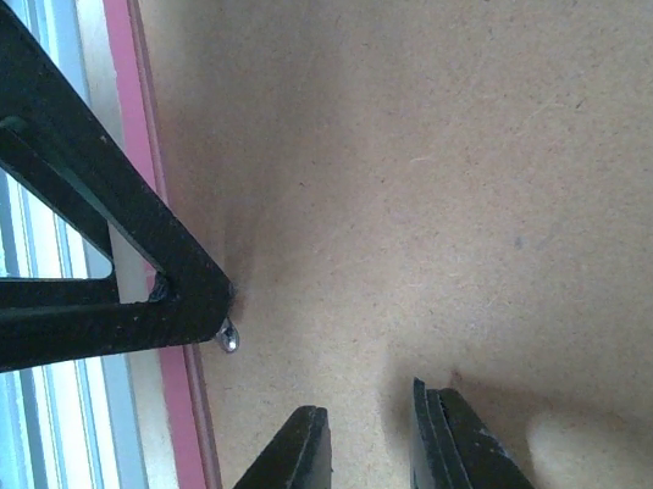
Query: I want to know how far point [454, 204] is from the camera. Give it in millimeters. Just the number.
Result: 95
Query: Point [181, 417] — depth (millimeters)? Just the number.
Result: 153
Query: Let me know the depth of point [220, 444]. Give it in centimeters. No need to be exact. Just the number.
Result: 14
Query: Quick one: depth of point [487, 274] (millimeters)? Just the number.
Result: 91
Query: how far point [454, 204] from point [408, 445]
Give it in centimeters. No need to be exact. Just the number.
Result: 5
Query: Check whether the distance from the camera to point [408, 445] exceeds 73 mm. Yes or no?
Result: yes
